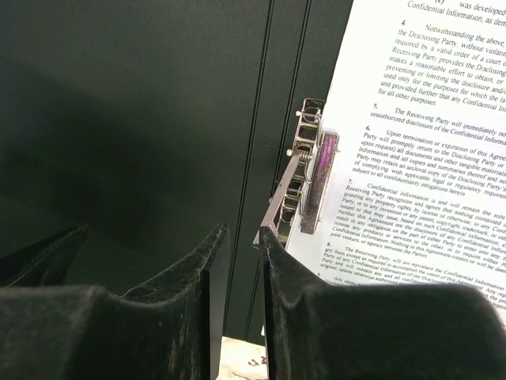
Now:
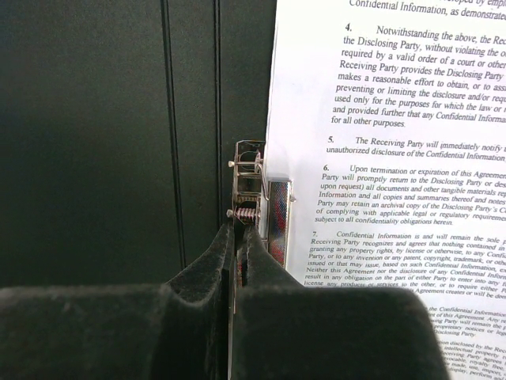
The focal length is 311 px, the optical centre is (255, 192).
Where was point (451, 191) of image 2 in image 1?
[467, 166]
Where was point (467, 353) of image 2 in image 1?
hidden
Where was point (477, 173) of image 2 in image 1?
[492, 155]
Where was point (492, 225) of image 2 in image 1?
[498, 201]
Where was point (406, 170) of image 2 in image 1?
[432, 141]
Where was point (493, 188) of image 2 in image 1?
[504, 170]
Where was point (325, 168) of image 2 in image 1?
[367, 128]
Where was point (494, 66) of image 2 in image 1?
out of view
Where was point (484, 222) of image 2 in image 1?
[492, 198]
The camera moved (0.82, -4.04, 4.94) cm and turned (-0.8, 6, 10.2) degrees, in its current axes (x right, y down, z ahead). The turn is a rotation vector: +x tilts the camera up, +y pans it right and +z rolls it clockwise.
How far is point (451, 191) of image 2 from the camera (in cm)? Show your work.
Same point in image 1: (467, 166)
Lens distortion: small
Corrected for the turn = (467, 166) rotated by (0.8, -6, -10.2) degrees = (415, 131)
Shift in y = 131 - 191 = -60 px
Pixels from centre = 131 - 192 = -61 px
Depth = (focal length * move down - pixels from centre * move ahead) / shift = (311 * (-4.04) - (-61) * 4.94) / (-60) = (-1256.44 - (-301.34)) / (-60) = -955.1 / (-60) = 15.9 cm
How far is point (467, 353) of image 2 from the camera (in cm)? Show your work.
Same point in image 1: hidden, so can't triangulate
Depth: about 19.9 cm
